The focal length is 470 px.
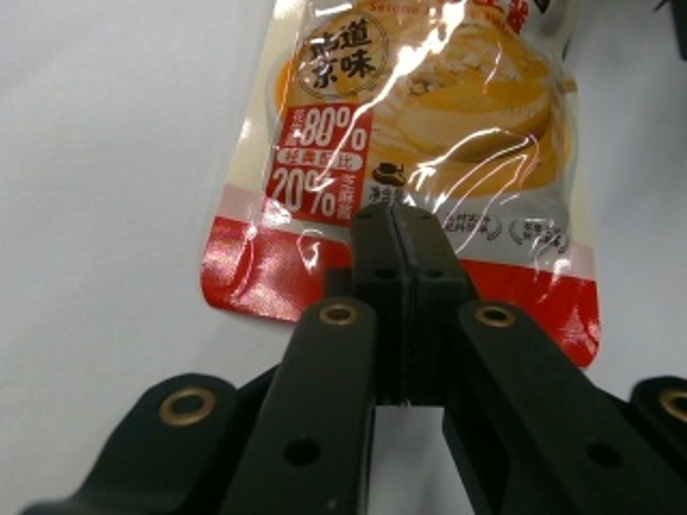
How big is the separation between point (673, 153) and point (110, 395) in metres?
0.17

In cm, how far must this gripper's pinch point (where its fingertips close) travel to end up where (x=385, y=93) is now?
4.3

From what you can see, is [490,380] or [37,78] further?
[37,78]

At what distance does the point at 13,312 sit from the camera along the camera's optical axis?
0.10 meters

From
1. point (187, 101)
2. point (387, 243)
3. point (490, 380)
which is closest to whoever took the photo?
point (490, 380)

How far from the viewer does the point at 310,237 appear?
0.360ft

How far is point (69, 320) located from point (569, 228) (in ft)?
0.39

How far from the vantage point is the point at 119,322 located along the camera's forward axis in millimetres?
103

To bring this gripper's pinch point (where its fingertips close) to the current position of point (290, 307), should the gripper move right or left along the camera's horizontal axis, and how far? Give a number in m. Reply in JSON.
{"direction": "left", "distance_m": 0.025}

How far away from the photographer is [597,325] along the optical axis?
0.11 metres

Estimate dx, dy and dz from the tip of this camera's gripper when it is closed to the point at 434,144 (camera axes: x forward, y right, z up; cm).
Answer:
(0.0, 0.8, 2.9)

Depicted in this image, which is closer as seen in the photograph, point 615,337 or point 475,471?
point 475,471

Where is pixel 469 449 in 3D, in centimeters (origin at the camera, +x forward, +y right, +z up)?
(7.2, 2.0, -3.0)

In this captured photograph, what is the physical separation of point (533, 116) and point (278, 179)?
0.07m

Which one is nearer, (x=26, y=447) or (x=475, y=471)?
(x=475, y=471)

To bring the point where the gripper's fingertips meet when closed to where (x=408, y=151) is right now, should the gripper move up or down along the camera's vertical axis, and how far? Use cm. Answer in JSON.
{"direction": "up", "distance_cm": 2.7}

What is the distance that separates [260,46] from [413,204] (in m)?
0.07

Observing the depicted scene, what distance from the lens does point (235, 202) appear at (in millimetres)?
114

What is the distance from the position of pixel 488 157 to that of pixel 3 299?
0.374ft

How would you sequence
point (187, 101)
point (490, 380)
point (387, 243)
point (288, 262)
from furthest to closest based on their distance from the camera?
1. point (187, 101)
2. point (288, 262)
3. point (387, 243)
4. point (490, 380)

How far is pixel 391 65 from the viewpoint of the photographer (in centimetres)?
11.7

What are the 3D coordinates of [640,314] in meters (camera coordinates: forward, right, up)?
(0.117, 0.077, -0.015)

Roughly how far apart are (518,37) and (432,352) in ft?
0.30

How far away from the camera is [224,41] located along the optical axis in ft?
0.46

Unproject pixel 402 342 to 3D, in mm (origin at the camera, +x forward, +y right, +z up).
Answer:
(78, 10, -14)

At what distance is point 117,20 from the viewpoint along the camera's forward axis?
0.456ft

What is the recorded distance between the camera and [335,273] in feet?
0.30
